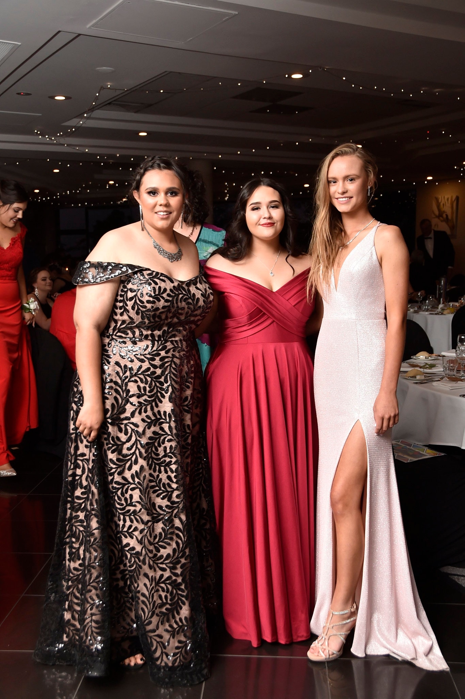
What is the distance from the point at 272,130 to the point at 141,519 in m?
8.19

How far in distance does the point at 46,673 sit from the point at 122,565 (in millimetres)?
491

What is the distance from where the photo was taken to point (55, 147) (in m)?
9.86

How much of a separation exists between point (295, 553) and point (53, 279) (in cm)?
483

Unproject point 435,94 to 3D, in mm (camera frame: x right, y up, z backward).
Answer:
(2407, 3031, -7445)

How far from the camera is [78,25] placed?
5312 millimetres

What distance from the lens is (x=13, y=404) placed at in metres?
5.02

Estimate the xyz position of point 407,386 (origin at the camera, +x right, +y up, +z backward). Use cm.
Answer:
(90, -19, -322)

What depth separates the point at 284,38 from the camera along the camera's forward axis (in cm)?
565

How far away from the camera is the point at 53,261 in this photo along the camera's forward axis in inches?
263

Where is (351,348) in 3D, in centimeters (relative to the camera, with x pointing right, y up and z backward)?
(43, 0, -226)

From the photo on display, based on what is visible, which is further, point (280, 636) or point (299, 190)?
point (299, 190)

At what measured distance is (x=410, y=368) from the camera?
3.60 meters

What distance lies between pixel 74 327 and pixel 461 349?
10.1 feet

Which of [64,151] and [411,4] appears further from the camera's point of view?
[64,151]

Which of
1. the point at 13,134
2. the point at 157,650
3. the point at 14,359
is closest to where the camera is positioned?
the point at 157,650

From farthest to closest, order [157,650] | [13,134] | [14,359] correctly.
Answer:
[13,134]
[14,359]
[157,650]

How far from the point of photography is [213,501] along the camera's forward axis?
8.08ft

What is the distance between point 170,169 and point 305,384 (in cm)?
94

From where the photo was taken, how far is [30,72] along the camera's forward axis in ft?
21.4

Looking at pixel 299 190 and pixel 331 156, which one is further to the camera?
pixel 299 190

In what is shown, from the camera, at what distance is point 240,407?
2373 mm

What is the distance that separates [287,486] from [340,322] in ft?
2.14
